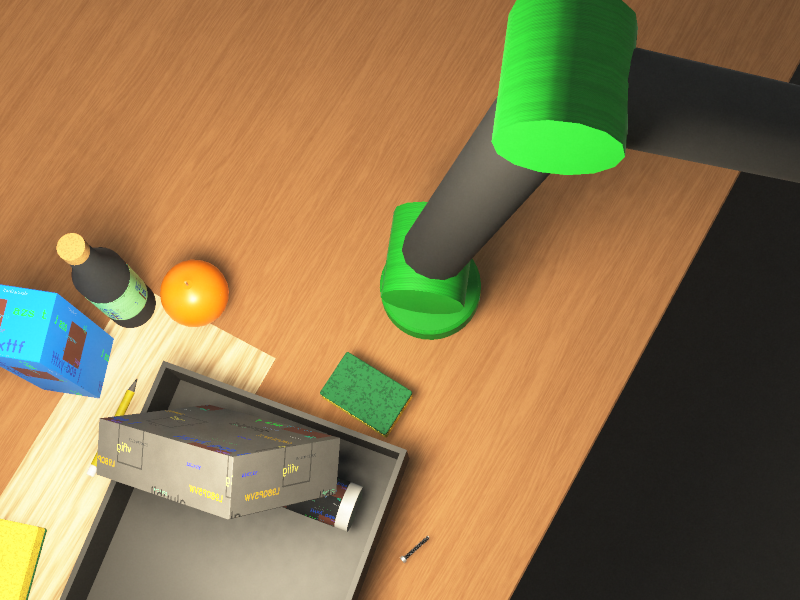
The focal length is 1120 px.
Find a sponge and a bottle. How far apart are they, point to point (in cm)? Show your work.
Sponge: pixel (366, 394), depth ≈ 131.8 cm
Bottle: pixel (107, 281), depth ≈ 123.4 cm
Difference across the image ≈ 31.2 cm
Depth difference = 131.8 - 123.4 = 8.4 cm
Total distance = √(difference across the image² + depth difference²) = √(31.2² + 8.4²) = 32.3 cm
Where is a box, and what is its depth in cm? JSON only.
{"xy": [52, 342], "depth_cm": 118.6}
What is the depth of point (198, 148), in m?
1.442
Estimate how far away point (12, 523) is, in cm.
129.1
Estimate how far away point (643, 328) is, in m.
1.353
